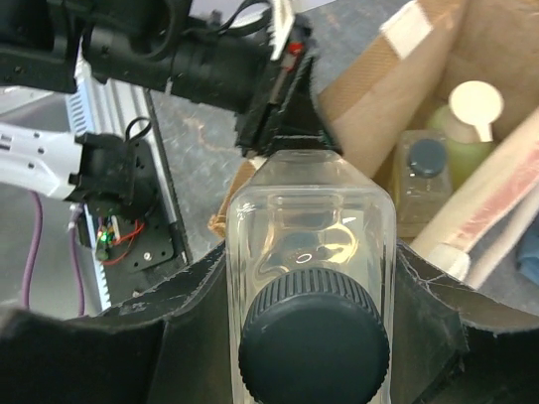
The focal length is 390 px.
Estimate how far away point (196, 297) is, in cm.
8.4
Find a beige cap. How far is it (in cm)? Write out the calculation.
Location: (474, 99)
Endpoints: (458, 86), (494, 120)
Apparent span = √((494 − 458)² + (120 − 86)²) = 50 px
Physical span ≈ 4.8 cm
Depth = focal length × physical span ÷ apparent span = 390 × 4.8 ÷ 50 = 37.4 cm
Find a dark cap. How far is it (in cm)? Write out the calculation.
Location: (427, 156)
Endpoints: (426, 139), (426, 178)
Apparent span = 178 − 139 = 39 px
Physical span ≈ 3.7 cm
Depth = focal length × physical span ÷ apparent span = 390 × 3.7 ÷ 39 = 37.0 cm
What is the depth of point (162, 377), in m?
0.064
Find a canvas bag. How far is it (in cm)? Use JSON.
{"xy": [497, 22], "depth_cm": 36.7}
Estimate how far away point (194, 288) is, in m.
0.089
